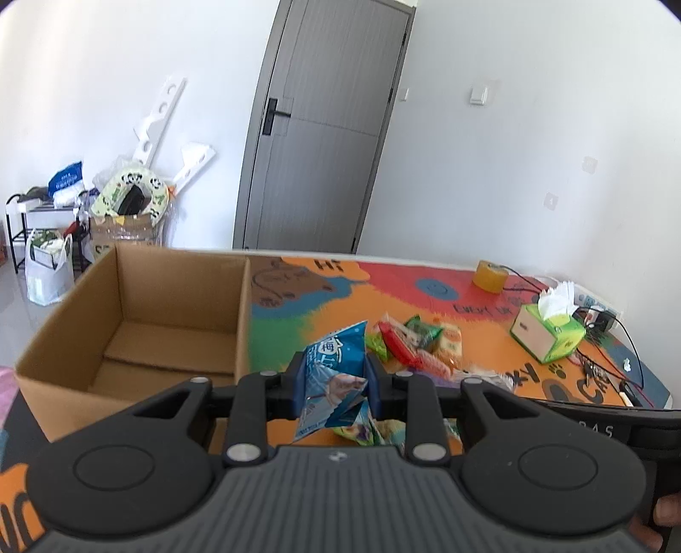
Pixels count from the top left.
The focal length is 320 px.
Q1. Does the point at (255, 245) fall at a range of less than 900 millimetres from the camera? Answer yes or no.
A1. No

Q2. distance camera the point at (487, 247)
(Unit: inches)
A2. 45.4 inches

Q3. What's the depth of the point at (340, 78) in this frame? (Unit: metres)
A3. 1.651 metres

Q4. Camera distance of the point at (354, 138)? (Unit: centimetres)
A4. 188.0 centimetres

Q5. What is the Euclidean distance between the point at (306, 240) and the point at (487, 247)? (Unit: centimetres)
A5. 126.9 centimetres

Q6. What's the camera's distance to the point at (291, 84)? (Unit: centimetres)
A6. 158.3 centimetres

